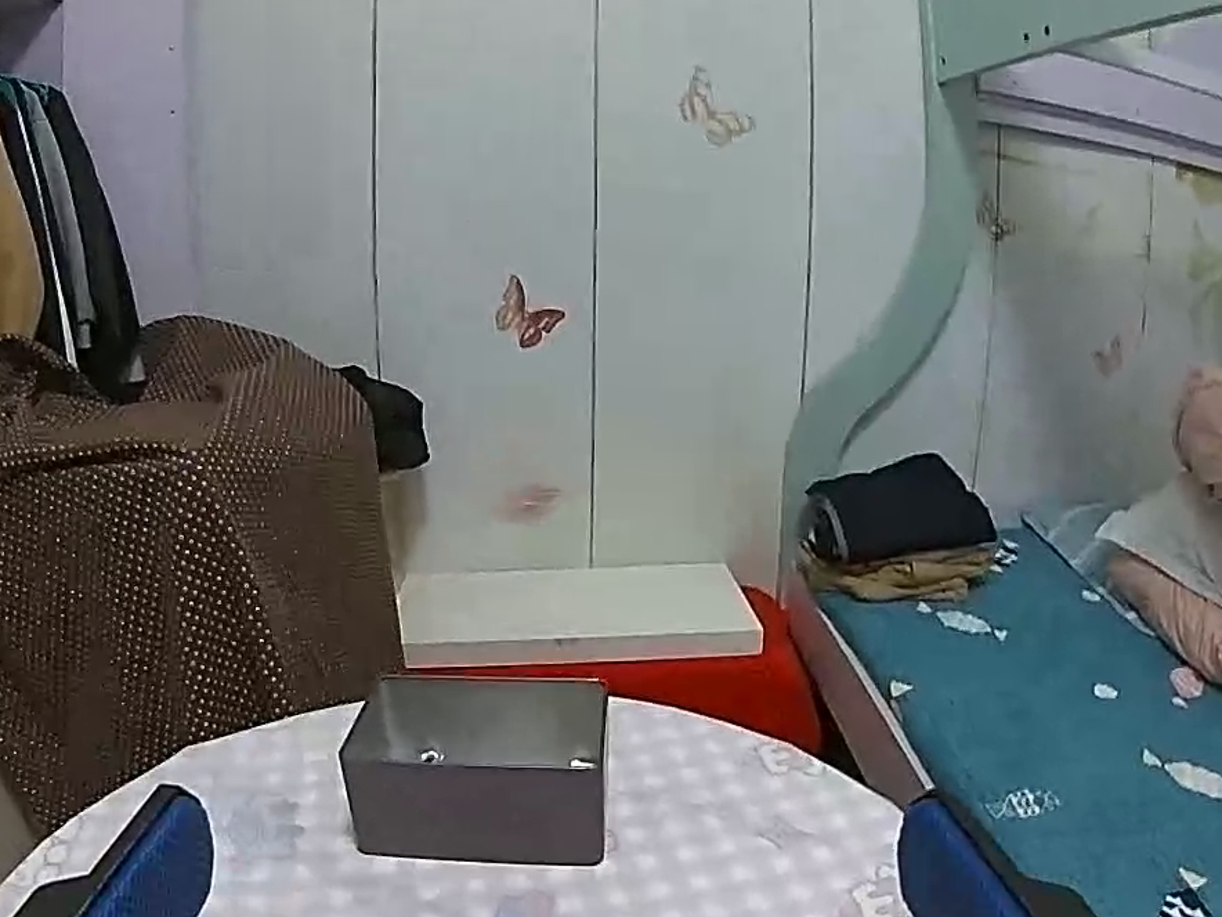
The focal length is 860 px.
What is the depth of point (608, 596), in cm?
152.5
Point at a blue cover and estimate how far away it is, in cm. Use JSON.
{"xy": [1033, 743], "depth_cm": 96.1}
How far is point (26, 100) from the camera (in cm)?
106.0
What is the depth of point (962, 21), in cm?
114.0
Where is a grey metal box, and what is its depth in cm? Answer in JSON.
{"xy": [456, 768], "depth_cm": 43.1}
